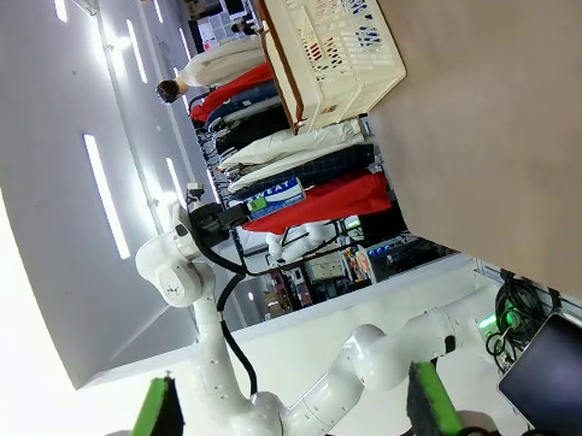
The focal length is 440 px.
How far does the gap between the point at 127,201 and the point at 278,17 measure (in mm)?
3629

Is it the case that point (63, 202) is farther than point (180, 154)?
No

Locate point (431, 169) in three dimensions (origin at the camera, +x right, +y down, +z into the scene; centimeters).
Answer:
(26.9, -9.6, 79.5)

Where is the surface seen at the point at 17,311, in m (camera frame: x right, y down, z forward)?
(-1.522, 0.491, 2.021)

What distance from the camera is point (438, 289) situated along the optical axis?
2.062 meters

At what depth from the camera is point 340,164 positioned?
82.93 inches

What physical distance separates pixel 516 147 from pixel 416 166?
41.9 centimetres

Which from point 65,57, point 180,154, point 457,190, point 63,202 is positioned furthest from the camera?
point 180,154

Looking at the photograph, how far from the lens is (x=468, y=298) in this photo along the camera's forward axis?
0.993 metres

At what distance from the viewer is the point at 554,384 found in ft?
1.899

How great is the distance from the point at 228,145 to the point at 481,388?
1.631m

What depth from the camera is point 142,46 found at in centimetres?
592.0

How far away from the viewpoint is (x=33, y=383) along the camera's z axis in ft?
6.688

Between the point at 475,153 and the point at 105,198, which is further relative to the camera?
the point at 105,198

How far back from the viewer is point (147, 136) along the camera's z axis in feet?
17.244

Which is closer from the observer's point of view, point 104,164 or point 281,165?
point 281,165

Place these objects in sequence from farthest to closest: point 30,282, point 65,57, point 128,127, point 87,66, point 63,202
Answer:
point 128,127
point 87,66
point 65,57
point 63,202
point 30,282

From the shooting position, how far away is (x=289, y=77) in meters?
0.729

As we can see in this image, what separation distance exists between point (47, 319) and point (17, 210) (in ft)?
2.121

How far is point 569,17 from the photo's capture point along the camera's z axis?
28.6cm

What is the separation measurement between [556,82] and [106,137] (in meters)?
4.131

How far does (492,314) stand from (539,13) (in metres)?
0.756

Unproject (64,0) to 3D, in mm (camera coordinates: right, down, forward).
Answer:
(-2186, -2130, 3410)
